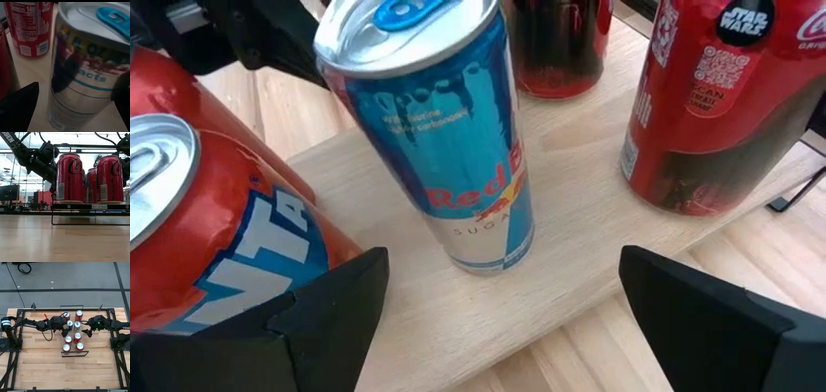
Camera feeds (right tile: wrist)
If I wanted my jaws lined up with the orange Fanta can at [205, 228], how far would I slide sideways in millimeters? Answer: left 82 millimeters
Given the wrist camera frame, should the end effector be moved up or down to point directly at the orange Fanta can at [205, 228]? Answer: up
How far into the scene is the orange Fanta can at [205, 228], counting from the camera in millimeters? Answer: 93 millimeters
